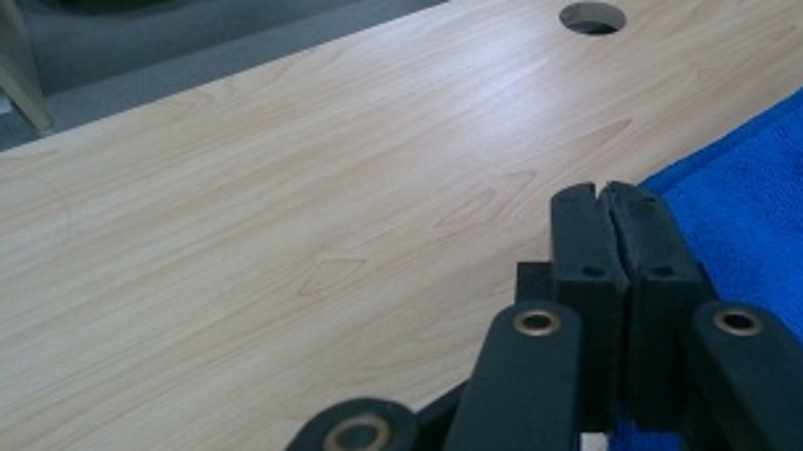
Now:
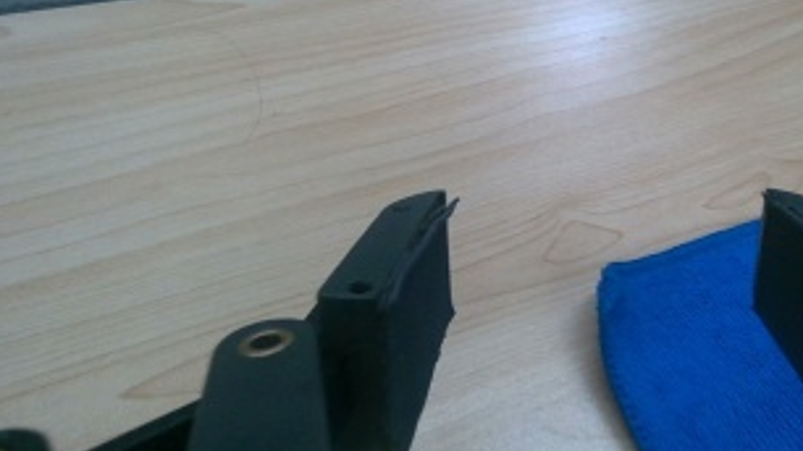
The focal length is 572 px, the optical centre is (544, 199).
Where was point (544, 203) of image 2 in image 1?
[303, 251]
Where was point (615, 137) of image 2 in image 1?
[368, 187]
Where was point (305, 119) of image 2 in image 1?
[108, 229]
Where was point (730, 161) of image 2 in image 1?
[464, 185]
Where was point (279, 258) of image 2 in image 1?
[80, 340]
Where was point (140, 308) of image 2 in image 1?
out of view
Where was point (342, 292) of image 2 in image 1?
on the gripper
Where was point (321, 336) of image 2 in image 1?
on the gripper
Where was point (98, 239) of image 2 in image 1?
out of view
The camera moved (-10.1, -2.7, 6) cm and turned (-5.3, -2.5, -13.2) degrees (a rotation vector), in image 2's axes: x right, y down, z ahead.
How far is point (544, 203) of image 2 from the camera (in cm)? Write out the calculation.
Same point in image 1: (303, 251)
Lens distortion: small
Without the rotation = (303, 251) rotated by (5.3, 2.5, 13.2) degrees = (332, 145)
Shift in x = 332 - 544 = -212 px
Pixels from centre = 332 - 544 = -212 px
Depth = (focal length * move right - pixels from centre * move ahead) / shift = (572 * (-10.1) - (-212) * 6) / (-212) = (-5777.2 - (-1272)) / (-212) = -4505.2 / (-212) = 21.3 cm
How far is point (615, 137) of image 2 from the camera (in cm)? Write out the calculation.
Same point in image 1: (368, 187)
Lens distortion: small
Without the rotation = (368, 187) rotated by (5.3, 2.5, 13.2) degrees = (407, 98)
Shift in x = 407 - 615 = -208 px
Pixels from centre = 407 - 544 = -137 px
Depth = (focal length * move right - pixels from centre * move ahead) / shift = (572 * (-10.1) - (-137) * 6) / (-208) = (-5777.2 - (-822)) / (-208) = -4955.2 / (-208) = 23.8 cm
